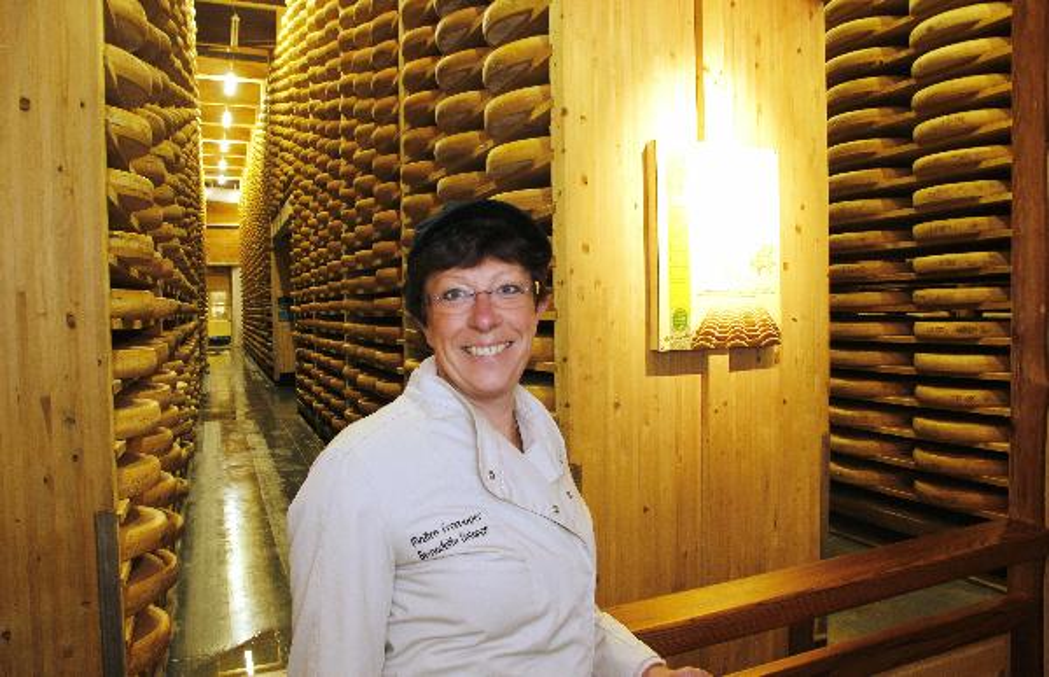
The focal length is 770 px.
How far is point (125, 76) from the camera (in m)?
2.75
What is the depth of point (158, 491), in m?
3.21
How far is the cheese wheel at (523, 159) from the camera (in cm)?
318.8
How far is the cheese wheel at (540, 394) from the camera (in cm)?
313.1
